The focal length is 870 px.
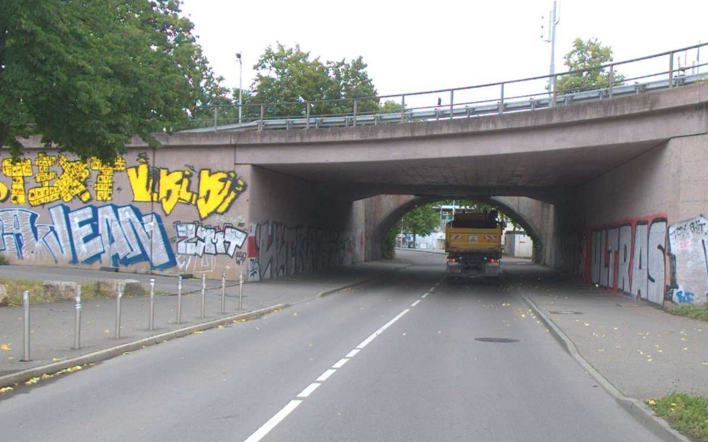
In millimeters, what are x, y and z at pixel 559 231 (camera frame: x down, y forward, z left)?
(600, 54951, -13176)

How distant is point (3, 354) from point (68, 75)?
9185 millimetres

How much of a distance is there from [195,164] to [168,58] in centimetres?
1121

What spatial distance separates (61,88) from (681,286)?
16.2 meters

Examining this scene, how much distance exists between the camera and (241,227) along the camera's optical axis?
34.3 meters

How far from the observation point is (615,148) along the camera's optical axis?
26.0 m

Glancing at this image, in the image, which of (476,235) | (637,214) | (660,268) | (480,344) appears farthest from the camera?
(476,235)

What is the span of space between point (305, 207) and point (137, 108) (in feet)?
71.4

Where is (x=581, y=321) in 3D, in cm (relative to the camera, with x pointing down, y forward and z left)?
(206, 1827, -487)

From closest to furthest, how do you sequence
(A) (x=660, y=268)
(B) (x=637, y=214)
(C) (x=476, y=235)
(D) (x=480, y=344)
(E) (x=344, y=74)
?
(D) (x=480, y=344)
(A) (x=660, y=268)
(B) (x=637, y=214)
(C) (x=476, y=235)
(E) (x=344, y=74)

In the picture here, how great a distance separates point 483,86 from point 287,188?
1445 cm

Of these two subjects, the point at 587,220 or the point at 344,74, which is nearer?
the point at 587,220

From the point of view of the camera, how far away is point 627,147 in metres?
25.8

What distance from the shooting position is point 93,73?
19525mm

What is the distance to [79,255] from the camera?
3677 cm

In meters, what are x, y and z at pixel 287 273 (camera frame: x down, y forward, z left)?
(2.32, 40.76, 3.11)

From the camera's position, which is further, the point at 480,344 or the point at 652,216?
the point at 652,216

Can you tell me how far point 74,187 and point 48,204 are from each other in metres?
1.40

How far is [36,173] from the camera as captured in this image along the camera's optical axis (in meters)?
37.4

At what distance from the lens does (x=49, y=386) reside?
410 inches

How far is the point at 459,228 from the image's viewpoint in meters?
39.0

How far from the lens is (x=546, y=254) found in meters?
67.4

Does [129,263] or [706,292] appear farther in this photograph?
[129,263]
